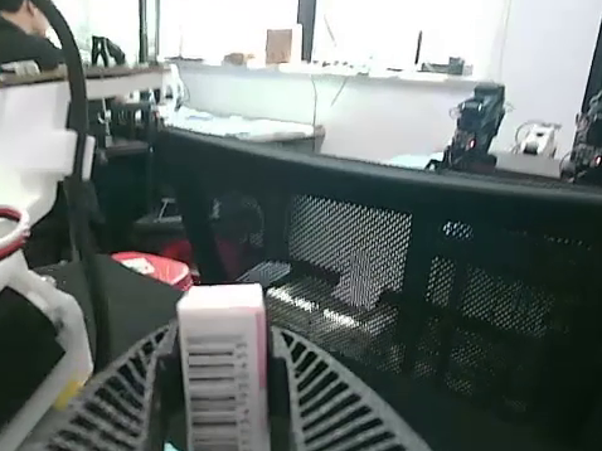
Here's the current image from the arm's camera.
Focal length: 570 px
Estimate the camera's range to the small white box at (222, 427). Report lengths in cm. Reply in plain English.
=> Along the camera's viewing axis, the small white box at (222, 427) is 12 cm out.
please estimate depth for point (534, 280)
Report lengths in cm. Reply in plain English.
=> Point (534, 280) sits 45 cm from the camera.
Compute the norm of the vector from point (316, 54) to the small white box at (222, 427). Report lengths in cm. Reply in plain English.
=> Measured in 3D, the distance from point (316, 54) to the small white box at (222, 427) is 255 cm.
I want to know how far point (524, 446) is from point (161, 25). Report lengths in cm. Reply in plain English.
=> A string stretched from point (524, 446) to point (161, 25) would measure 294 cm.
